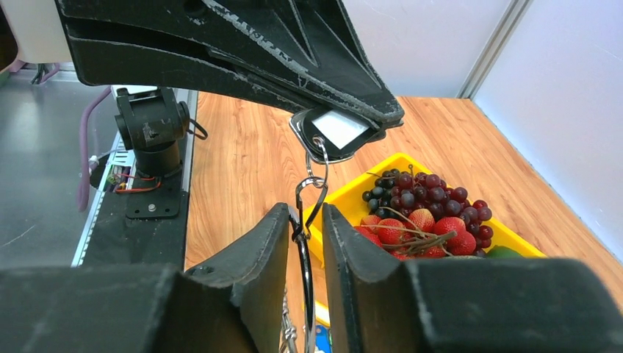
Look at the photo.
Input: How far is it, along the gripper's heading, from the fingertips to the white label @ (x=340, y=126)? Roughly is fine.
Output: 1 centimeter
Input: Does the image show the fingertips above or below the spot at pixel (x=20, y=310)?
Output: above
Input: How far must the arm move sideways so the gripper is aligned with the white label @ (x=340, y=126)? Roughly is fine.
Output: 2 centimeters right
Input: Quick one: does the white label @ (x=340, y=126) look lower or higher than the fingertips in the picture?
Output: higher
